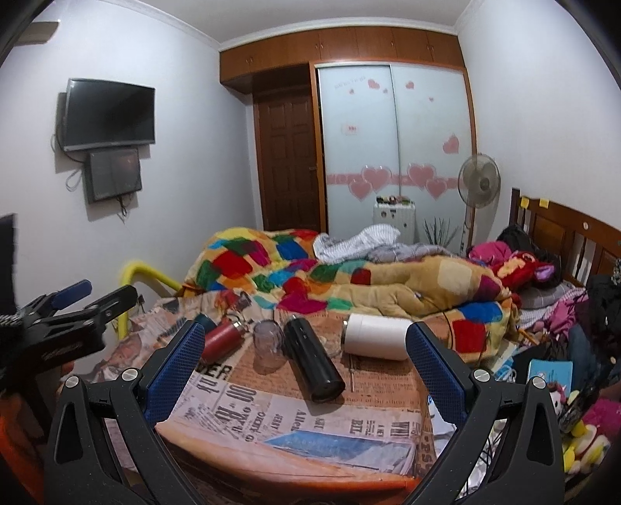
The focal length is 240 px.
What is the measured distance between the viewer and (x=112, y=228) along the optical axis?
3.671 ft

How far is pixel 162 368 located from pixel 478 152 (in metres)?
2.569

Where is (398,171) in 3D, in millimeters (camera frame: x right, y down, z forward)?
(888, -796, 2020)

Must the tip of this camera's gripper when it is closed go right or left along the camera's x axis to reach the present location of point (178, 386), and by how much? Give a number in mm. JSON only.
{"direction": "left", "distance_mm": 55}

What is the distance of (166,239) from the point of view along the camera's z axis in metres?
1.623

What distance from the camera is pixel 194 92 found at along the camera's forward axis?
5.501ft

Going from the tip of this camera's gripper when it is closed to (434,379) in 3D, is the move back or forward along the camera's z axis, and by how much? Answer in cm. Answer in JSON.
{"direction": "back", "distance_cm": 4.7}

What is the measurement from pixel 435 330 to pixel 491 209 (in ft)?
5.580

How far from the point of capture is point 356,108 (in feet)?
6.266

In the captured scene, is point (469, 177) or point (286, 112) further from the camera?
point (286, 112)

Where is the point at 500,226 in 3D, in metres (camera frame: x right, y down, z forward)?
(1.589, -0.243, 1.439)

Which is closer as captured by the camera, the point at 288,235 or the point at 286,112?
the point at 288,235

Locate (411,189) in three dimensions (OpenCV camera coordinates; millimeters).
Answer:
(1018, -634, 2034)

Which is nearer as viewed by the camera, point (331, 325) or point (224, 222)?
point (331, 325)

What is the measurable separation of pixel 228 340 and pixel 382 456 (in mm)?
391

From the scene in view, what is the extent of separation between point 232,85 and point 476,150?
2.716 meters

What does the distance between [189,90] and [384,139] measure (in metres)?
1.861

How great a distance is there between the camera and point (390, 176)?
6.757ft

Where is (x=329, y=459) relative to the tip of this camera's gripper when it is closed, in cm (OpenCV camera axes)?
(3.8, 26.6, 13.3)

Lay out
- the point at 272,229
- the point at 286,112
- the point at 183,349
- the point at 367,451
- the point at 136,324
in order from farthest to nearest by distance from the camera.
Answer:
1. the point at 272,229
2. the point at 286,112
3. the point at 136,324
4. the point at 367,451
5. the point at 183,349

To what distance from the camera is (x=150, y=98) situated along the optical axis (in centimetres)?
114.6

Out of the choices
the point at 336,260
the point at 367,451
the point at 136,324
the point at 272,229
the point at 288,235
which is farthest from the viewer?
the point at 272,229

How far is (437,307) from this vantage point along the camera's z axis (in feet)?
2.229

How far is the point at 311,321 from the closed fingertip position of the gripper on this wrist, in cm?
58.8

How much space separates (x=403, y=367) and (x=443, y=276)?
0.413 meters

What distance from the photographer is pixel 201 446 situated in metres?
0.279

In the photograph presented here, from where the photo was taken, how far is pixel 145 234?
140.6 centimetres
